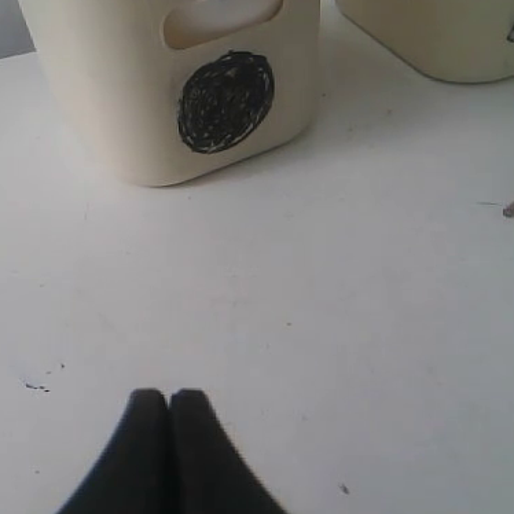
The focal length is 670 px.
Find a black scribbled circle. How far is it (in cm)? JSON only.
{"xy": [226, 99], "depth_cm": 43.0}
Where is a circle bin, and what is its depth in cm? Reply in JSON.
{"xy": [171, 106], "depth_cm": 41.8}
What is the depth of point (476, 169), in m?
0.42
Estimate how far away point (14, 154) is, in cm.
54.5
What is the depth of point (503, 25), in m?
0.45
